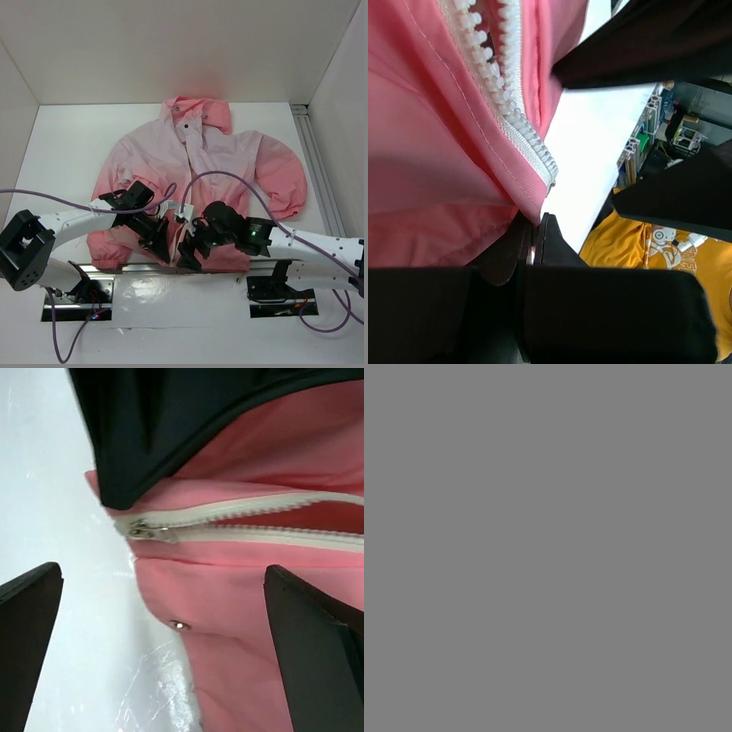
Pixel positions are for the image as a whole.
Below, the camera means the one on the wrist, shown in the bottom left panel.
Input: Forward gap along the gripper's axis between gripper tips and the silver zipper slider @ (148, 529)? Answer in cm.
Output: roughly 3.0cm
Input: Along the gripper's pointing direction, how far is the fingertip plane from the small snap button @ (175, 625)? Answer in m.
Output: roughly 0.007m
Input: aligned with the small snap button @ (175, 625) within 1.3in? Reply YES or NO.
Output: NO
